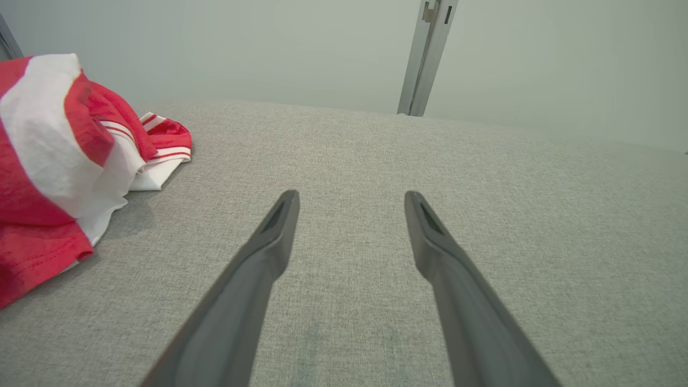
Question: Tell me if the surface at (237, 177) is nearer to the camera than 200 millimetres. Return a boolean.
Answer: False

Question: Please tell me whether the surface at (199, 207) or the surface at (264, 63) is farther from the camera.
Answer: The surface at (264, 63).

Question: How far is the surface at (184, 155) from me, looking through this camera?
Answer: 258 millimetres.

Question: Where along the depth axis is the surface at (271, 343), counting from the camera?
Answer: 153 millimetres.

